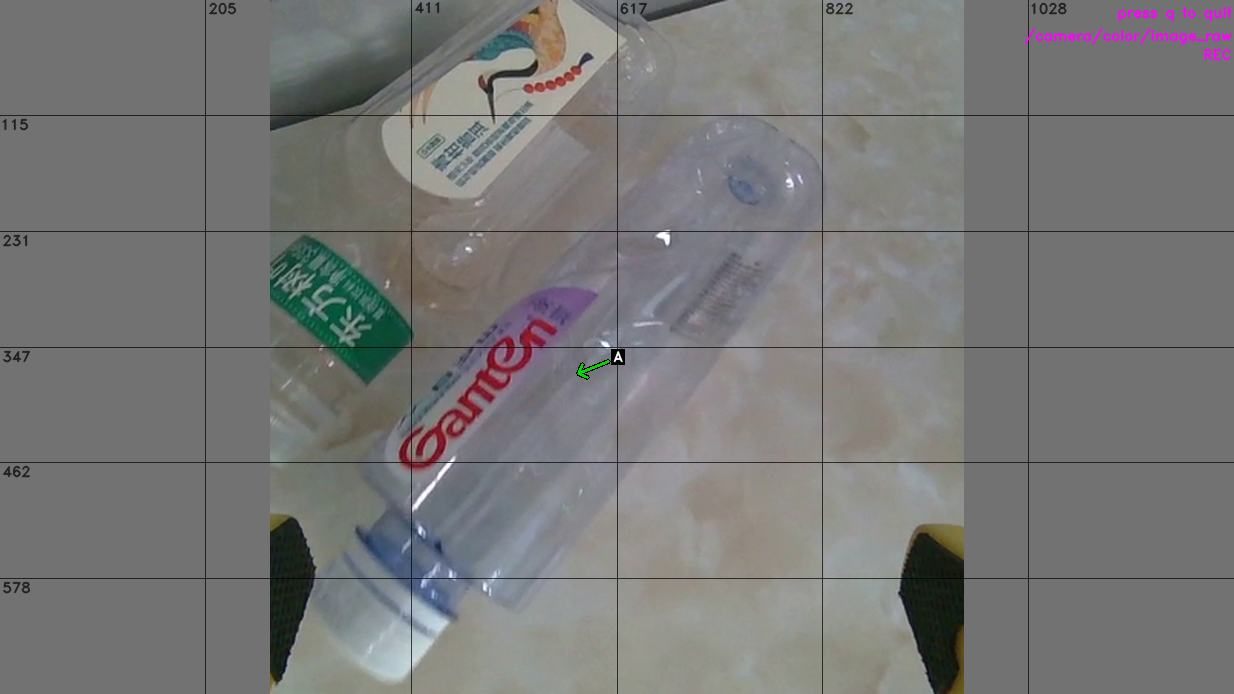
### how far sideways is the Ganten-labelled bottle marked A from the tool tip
0.7 cm left

